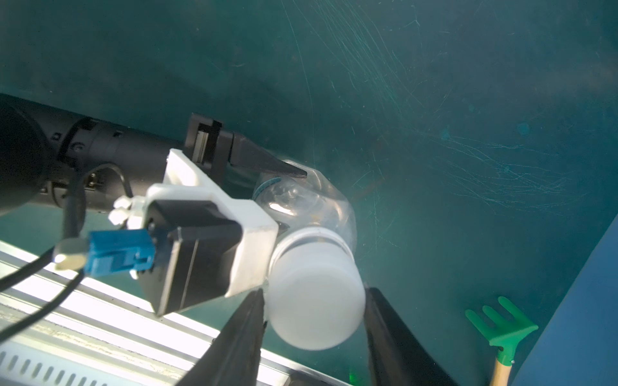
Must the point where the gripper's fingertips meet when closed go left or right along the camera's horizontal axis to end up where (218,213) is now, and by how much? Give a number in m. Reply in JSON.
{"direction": "left", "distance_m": 0.041}

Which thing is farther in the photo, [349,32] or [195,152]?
[349,32]

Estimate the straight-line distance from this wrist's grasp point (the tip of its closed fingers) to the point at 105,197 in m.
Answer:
0.137

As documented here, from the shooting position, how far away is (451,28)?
0.847ft

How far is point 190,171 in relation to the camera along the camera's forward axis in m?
0.120

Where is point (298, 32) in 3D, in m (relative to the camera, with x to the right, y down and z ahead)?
(-0.011, -0.147, 0.230)

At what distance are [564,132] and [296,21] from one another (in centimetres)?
39.7

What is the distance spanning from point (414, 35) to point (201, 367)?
31.9 centimetres

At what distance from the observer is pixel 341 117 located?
9.86 inches

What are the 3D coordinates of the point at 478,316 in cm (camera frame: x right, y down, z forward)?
(24.1, 18.0, 30.8)

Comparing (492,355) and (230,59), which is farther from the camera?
(492,355)

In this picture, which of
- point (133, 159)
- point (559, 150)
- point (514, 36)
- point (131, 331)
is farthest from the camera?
point (559, 150)

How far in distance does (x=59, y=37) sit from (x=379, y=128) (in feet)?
1.061

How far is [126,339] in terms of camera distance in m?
0.243

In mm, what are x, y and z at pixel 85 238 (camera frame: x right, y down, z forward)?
(-75, 18, 72)

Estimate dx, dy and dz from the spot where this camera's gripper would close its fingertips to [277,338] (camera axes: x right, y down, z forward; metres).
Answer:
(-0.041, 0.135, 0.180)

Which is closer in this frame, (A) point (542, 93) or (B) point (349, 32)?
(B) point (349, 32)

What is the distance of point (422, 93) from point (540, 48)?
17.9cm

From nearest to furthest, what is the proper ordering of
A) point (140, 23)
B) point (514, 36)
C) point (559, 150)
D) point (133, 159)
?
point (133, 159)
point (140, 23)
point (514, 36)
point (559, 150)

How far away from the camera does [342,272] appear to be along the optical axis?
0.285 feet

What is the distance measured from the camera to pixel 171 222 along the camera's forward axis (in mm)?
80

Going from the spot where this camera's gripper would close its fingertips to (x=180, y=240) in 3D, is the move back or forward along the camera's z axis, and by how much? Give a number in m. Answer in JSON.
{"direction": "back", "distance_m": 0.018}

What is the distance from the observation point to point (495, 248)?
0.315 metres

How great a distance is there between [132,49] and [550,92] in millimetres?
506

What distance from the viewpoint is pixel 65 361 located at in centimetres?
23.4

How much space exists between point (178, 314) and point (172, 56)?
26.1 cm

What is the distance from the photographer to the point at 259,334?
85 millimetres
